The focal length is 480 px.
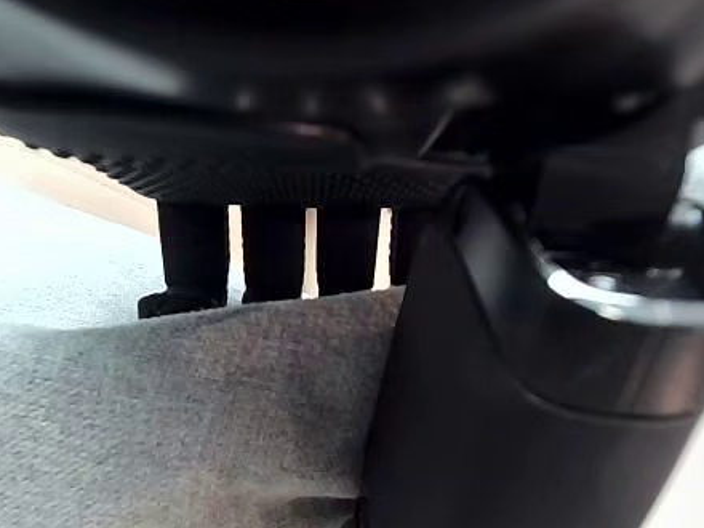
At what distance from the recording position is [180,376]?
0.07 meters

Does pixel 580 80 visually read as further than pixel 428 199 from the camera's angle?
No

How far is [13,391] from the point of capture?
6.9 cm

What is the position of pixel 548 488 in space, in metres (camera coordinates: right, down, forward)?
(0.023, 0.026, 0.054)

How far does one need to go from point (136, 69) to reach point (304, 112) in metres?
0.02

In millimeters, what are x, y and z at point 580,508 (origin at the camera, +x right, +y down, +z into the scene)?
(27, 29, 55)

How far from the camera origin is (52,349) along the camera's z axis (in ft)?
0.23

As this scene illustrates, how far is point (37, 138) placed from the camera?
0.199 ft

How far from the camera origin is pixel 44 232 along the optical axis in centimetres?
11.8

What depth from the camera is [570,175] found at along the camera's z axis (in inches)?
2.21

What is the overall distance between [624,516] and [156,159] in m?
0.07

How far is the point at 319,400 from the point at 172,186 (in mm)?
39

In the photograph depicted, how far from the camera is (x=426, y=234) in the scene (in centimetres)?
6.5

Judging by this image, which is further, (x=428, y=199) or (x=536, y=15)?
(x=428, y=199)

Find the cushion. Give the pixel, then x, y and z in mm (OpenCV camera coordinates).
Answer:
[63, 463], at (-43, 29, 65)

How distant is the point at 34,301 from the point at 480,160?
92 mm

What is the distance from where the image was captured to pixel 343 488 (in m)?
0.07
